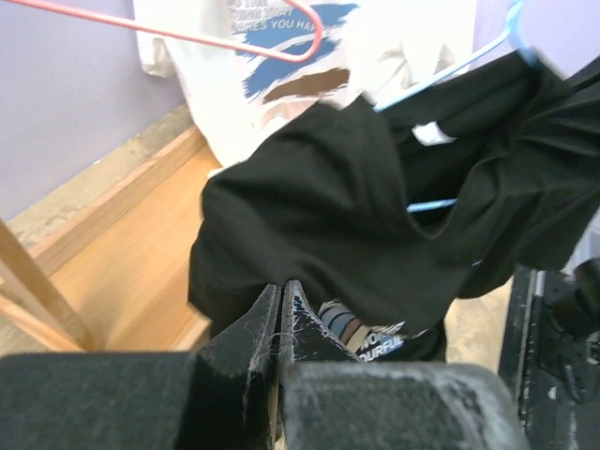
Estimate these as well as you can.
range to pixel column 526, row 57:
25.0 centimetres
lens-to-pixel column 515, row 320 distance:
57.1 centimetres
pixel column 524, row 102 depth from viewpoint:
27.4 centimetres
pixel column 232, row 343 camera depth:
8.3 centimetres
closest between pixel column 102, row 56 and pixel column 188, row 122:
Pixel column 102, row 56
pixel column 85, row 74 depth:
52.1 centimetres
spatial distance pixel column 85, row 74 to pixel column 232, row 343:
58.6 centimetres
